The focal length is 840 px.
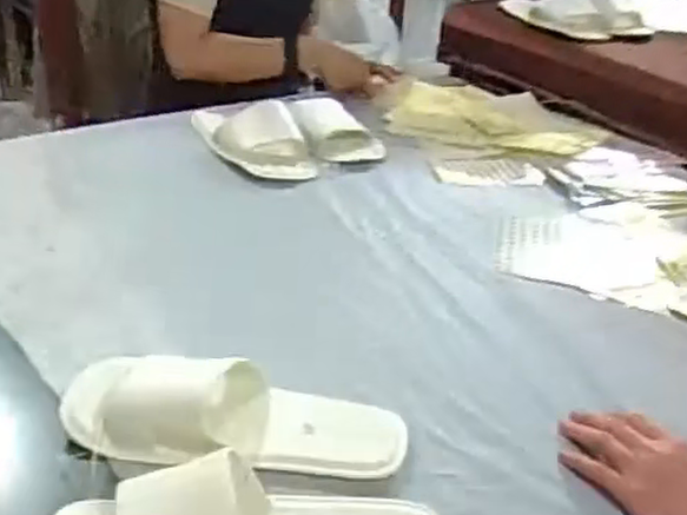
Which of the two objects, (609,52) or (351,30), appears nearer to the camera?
(609,52)

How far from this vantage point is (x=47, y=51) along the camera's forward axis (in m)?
1.57

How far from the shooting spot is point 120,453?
0.64 m

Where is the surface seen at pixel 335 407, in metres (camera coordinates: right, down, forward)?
(-0.007, 0.125, 0.687)

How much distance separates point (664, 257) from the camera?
93.3 cm

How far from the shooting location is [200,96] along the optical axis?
4.182 ft

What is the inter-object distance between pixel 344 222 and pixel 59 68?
0.85 metres

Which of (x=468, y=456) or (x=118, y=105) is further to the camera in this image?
(x=118, y=105)

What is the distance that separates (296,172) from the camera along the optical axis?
3.465 feet

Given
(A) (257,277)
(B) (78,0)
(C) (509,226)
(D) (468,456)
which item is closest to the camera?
(D) (468,456)

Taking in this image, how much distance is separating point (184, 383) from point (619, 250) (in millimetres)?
527

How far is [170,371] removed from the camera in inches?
26.31

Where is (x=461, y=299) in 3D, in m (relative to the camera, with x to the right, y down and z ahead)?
(0.119, 0.045, 0.857)

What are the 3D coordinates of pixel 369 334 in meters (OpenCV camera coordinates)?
(0.025, 0.076, 0.812)

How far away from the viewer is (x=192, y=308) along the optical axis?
841 mm

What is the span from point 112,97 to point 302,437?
42.63 inches

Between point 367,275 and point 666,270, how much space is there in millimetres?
323

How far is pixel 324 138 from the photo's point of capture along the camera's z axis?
111.4cm

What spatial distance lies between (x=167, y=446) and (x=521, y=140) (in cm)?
73.8

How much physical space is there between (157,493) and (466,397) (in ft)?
0.99

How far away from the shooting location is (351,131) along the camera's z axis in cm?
114.8

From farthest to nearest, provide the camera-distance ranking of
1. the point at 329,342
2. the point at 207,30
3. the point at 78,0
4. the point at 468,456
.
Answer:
the point at 78,0 → the point at 207,30 → the point at 329,342 → the point at 468,456

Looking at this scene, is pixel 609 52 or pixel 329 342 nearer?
pixel 329 342
